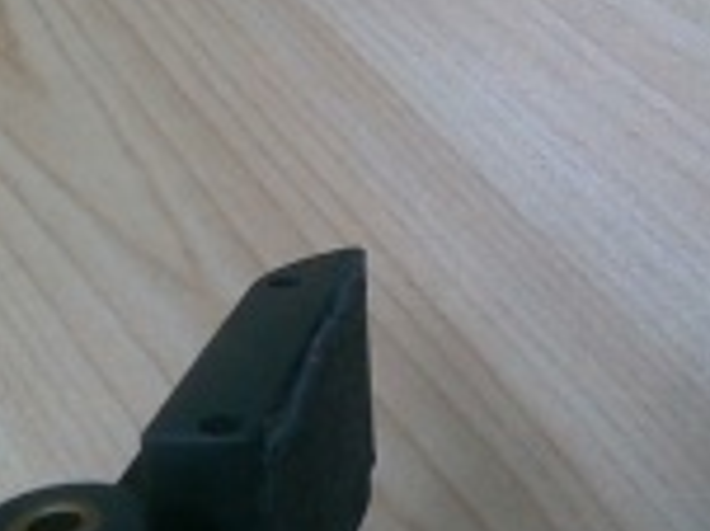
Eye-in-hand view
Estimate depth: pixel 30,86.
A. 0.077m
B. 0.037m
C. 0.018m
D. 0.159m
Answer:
D.
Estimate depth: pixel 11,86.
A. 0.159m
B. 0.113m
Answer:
A.
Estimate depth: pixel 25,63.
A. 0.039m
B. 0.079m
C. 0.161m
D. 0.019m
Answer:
C.
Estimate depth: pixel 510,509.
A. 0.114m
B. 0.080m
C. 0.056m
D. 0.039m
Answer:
A.
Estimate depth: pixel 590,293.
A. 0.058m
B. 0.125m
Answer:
B.
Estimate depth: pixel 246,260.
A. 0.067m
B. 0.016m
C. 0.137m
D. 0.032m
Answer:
C.
